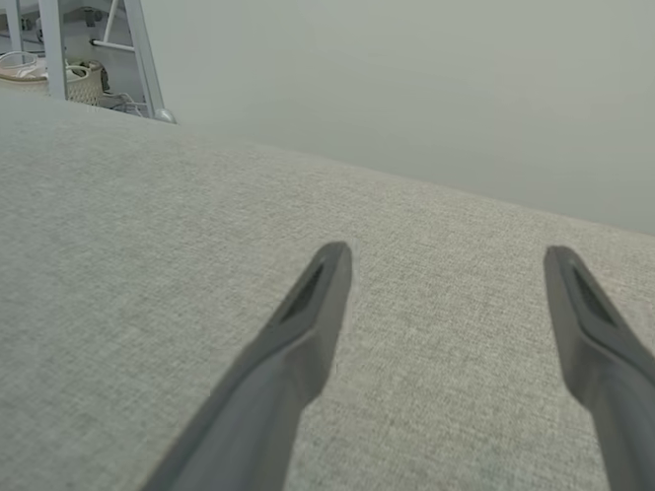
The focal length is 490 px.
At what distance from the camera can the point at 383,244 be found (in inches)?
9.04

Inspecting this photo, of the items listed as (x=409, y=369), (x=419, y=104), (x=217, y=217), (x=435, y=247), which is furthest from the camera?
(x=419, y=104)

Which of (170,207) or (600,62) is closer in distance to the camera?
(170,207)

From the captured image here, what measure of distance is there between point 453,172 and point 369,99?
0.13 meters

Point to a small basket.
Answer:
(36, 78)

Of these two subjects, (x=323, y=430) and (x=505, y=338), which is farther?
(x=505, y=338)

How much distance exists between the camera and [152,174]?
30.6 centimetres

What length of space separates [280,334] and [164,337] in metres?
0.11

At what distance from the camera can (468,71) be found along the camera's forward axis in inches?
17.66

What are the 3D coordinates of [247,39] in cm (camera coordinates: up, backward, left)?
(25.7, -62.0, 9.9)

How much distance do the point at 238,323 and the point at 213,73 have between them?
22.97 inches

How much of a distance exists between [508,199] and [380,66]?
0.20 metres

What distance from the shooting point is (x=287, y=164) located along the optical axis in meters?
0.33

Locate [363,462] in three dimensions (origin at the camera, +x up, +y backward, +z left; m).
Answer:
(-0.059, -0.135, -0.010)

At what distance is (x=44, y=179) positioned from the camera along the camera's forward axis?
11.92 inches

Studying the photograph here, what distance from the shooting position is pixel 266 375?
80 mm

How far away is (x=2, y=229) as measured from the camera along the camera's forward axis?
255mm

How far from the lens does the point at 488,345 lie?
168 mm
